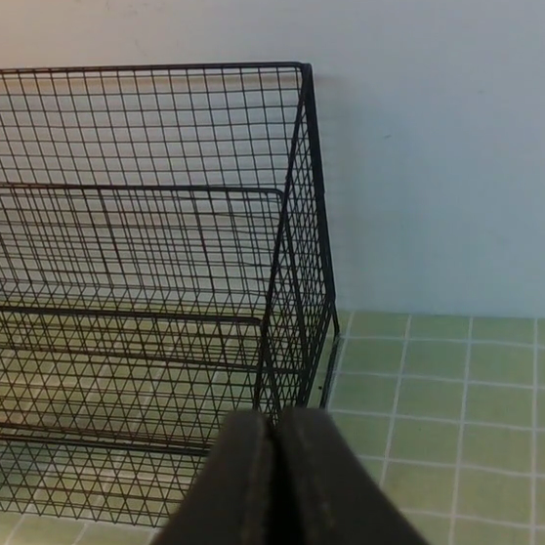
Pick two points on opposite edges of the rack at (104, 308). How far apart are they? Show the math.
Physical size ≈ 32.8 cm
Edge pixels: (26, 70), (37, 512)
Apparent size = √((37 - 26)² + (512 - 70)²) = 442 px
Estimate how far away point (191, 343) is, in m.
0.740
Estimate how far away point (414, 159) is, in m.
0.637
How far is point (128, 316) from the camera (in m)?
0.764
